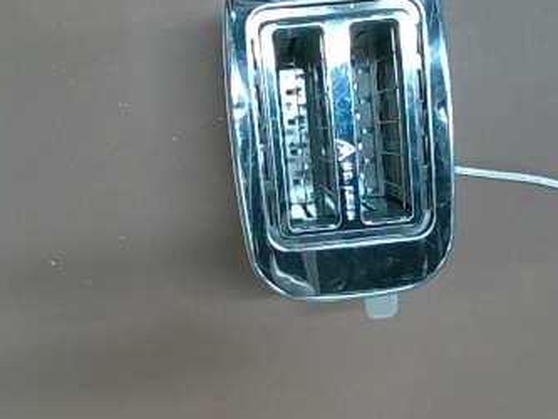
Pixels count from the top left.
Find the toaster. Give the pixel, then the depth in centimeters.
(339, 144), 45.1 cm
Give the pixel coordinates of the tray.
No tray in view, so I can't say.
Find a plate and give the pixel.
This photo doesn't show any plate.
